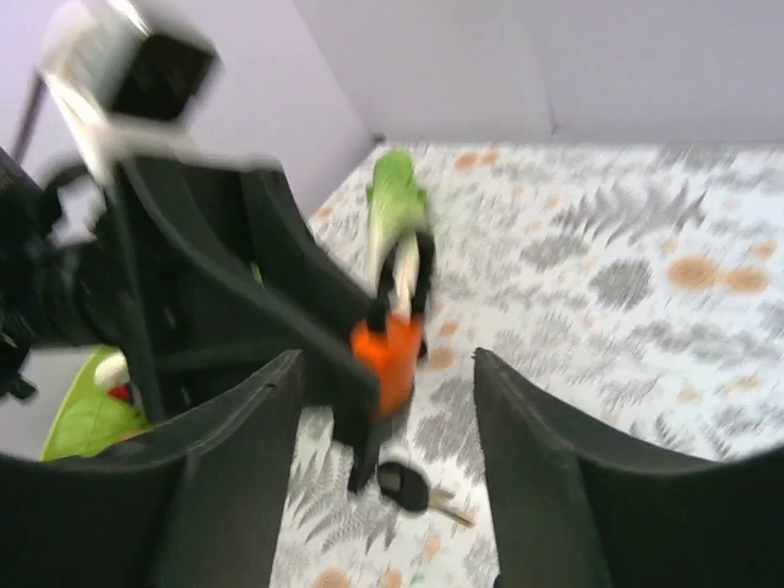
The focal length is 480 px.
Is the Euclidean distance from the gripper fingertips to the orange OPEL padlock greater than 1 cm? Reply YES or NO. YES
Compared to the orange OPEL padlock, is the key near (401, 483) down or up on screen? down
